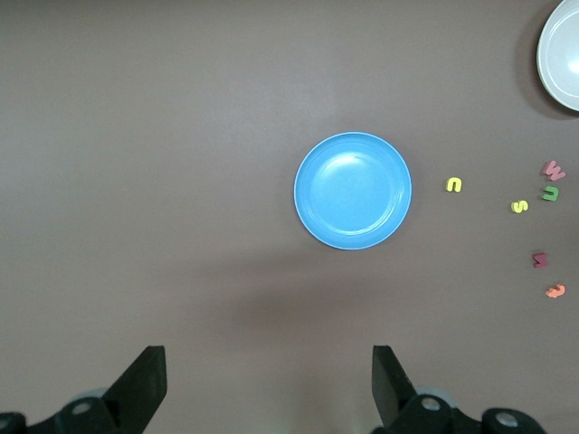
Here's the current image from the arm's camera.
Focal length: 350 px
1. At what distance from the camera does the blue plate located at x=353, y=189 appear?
23.8 inches
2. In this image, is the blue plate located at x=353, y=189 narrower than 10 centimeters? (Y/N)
N
